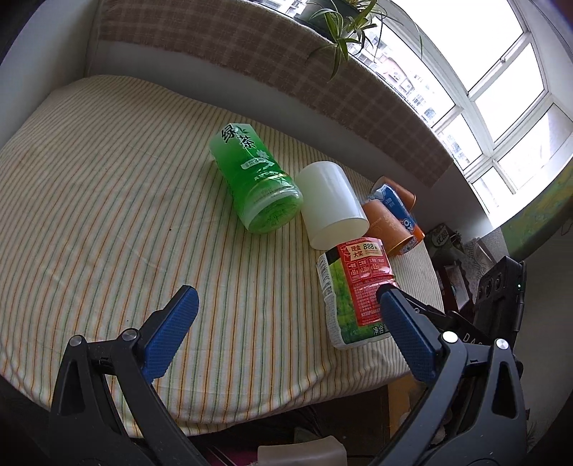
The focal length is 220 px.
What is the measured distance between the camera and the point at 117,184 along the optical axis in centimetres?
17.0

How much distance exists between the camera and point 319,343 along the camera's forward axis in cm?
20.3

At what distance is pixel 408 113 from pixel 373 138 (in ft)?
0.353

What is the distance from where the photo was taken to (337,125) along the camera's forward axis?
42.3 centimetres

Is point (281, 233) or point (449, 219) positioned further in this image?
point (449, 219)

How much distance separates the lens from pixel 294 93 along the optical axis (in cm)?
36.1

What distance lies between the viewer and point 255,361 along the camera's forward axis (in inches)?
6.37

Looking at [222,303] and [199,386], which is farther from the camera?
[222,303]

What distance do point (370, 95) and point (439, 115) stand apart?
1.265 meters

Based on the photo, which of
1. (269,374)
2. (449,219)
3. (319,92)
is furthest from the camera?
(449,219)

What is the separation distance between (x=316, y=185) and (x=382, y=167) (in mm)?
355

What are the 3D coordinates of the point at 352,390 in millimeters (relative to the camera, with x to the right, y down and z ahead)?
(73, 183, 190)

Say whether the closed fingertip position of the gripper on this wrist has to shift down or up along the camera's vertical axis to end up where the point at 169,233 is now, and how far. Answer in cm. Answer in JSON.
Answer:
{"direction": "up", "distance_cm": 2.9}

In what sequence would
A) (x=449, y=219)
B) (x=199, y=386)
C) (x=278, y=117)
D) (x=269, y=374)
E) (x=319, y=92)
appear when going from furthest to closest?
(x=449, y=219) > (x=278, y=117) > (x=319, y=92) > (x=269, y=374) > (x=199, y=386)

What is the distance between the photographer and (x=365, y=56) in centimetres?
85.9

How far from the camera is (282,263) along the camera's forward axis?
23.4cm

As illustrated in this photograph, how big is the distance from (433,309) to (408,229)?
9.58 inches

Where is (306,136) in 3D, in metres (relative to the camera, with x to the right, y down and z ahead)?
(0.040, -0.192, 0.442)

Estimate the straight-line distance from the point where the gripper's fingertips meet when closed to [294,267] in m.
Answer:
0.110

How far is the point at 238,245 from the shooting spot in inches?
8.53

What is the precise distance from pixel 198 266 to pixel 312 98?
0.361 metres

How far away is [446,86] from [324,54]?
125.1 centimetres

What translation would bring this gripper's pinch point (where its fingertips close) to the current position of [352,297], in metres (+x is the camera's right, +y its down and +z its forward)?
(0.057, 0.027, 0.051)

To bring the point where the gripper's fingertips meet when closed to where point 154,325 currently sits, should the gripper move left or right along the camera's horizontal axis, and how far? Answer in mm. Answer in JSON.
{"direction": "left", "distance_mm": 52}

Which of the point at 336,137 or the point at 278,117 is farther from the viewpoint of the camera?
the point at 336,137

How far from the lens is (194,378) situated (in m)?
0.129

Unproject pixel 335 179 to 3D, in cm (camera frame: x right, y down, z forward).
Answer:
(5.7, -5.6, 25.4)
